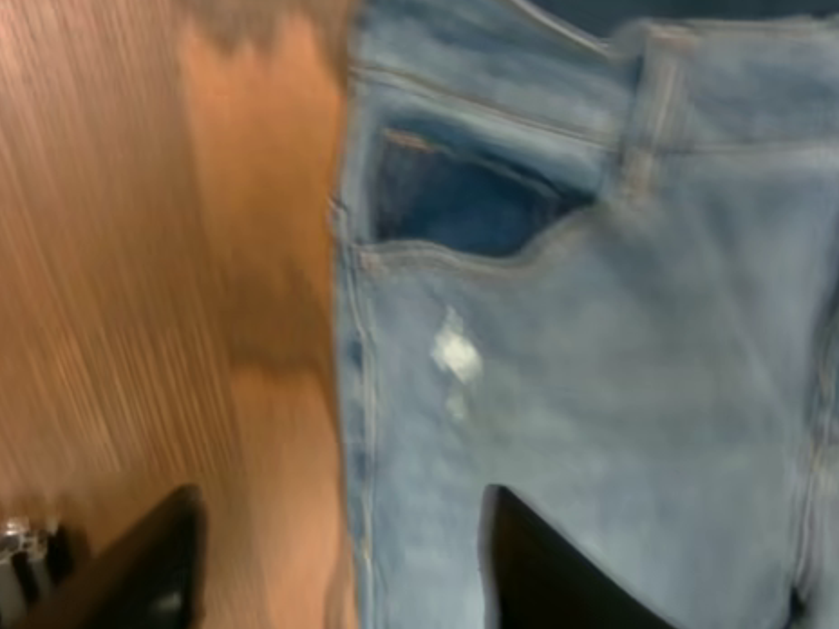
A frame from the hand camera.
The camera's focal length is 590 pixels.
What left-right shift would put the TCP in line with the light-blue jeans at x=637, y=342, in mm? Answer: 121 millimetres right
How far is the light-blue jeans at x=637, y=342 in front of your fingers, counting only the direction they point, in mm? Answer: About 143 millimetres
